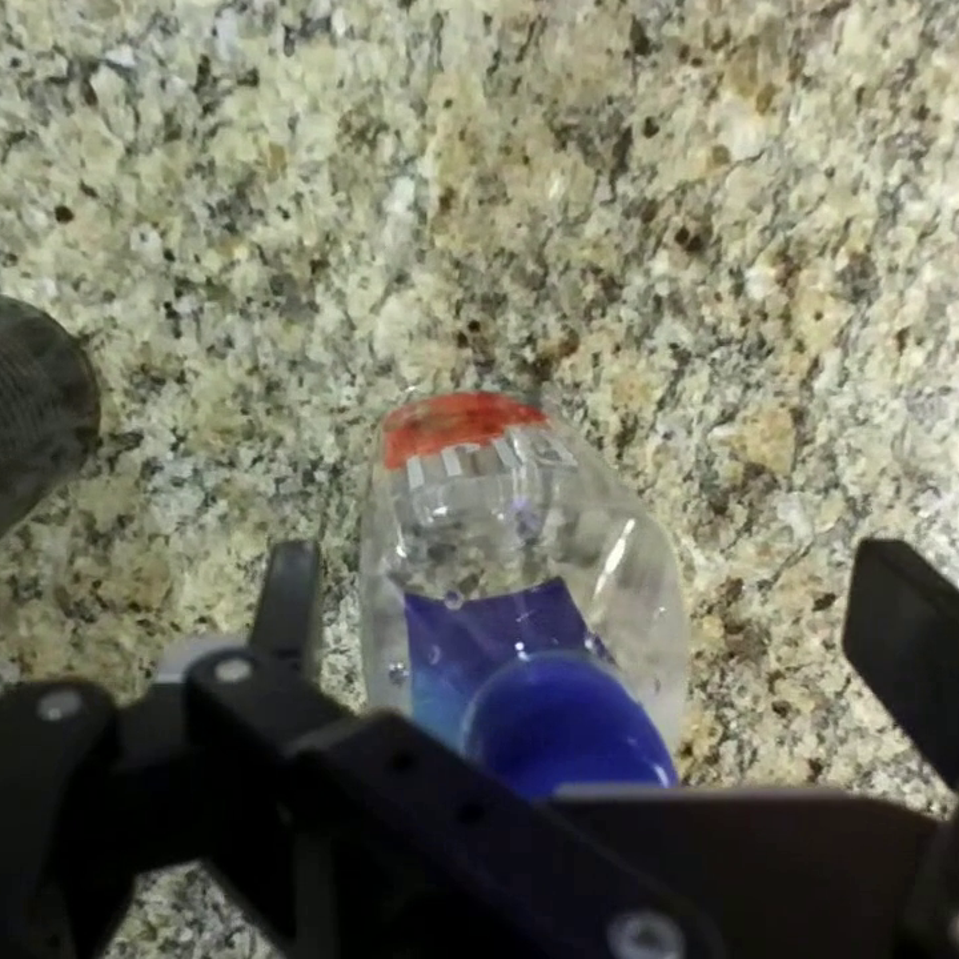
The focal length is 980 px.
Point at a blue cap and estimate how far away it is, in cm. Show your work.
Location: (560, 730)
Edges: (465, 734), (648, 717)
Apparent span = √((648 - 465)² + (734 - 717)²) = 184 px
Physical span ≈ 2.7 cm
Depth = focal length · physical span / apparent span = 980 · 2.7 / 184 = 14.4 cm
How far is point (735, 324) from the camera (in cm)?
30.4
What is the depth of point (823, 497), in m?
0.320
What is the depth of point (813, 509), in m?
0.321
